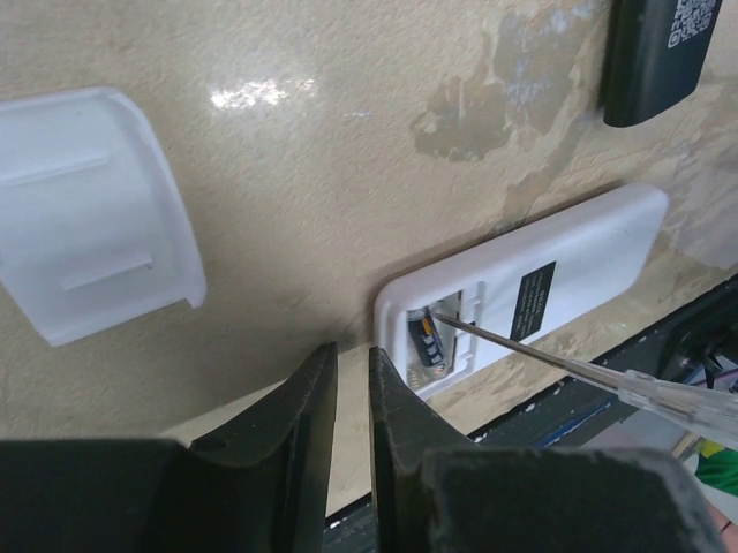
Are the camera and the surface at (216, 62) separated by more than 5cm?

yes

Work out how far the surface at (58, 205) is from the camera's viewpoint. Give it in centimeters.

roughly 8.3cm

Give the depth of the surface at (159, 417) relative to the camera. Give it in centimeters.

roughly 12.7cm

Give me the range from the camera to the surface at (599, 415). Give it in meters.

roughly 0.352m

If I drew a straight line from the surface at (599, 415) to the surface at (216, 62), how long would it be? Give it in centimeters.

roughly 36.9cm

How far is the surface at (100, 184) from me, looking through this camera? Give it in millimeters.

roughly 84mm

